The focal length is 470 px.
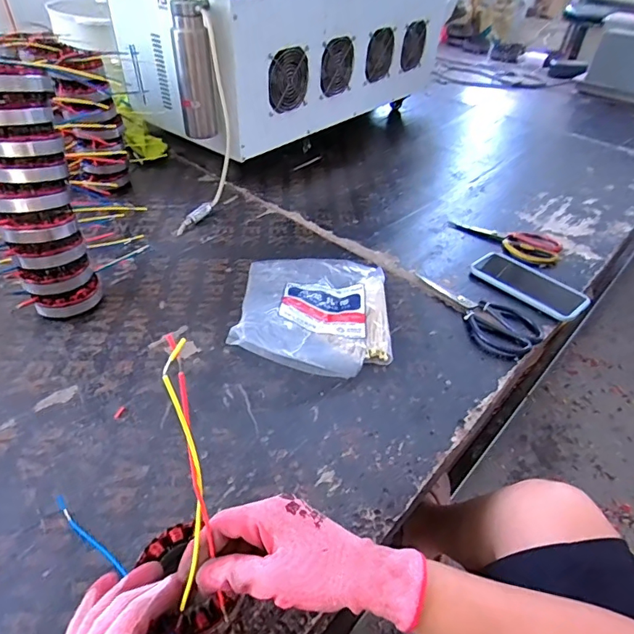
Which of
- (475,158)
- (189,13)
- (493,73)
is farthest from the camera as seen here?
(493,73)

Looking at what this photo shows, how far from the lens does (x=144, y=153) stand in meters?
0.987

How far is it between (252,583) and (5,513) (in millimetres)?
263

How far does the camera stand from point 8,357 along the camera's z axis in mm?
564

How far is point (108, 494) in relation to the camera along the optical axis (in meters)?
0.440

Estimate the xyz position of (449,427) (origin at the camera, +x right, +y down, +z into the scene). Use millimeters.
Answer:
(147, 123, 517)

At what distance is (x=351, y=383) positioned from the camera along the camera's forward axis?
558 millimetres

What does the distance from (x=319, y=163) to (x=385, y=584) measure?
0.912 m

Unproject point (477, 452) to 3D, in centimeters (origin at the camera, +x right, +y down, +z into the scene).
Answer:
(33.4, 28.2, 97.1)

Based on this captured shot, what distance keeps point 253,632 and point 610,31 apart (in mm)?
1804

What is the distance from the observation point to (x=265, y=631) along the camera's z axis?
36.4 centimetres

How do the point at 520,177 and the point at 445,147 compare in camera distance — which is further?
the point at 445,147

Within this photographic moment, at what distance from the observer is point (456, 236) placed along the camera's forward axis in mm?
842

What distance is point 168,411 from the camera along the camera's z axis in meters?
0.512

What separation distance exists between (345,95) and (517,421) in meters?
0.906

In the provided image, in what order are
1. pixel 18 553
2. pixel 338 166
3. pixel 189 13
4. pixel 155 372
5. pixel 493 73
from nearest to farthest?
pixel 18 553 < pixel 155 372 < pixel 189 13 < pixel 338 166 < pixel 493 73

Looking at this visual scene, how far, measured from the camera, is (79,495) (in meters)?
0.437

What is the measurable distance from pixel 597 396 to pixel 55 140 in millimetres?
1341

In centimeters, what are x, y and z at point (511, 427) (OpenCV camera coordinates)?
(49.8, 28.3, 119.1)

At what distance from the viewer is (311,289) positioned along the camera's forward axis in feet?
2.234

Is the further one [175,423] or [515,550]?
[175,423]

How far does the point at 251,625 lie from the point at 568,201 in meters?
0.953

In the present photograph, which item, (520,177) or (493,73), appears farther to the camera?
(493,73)
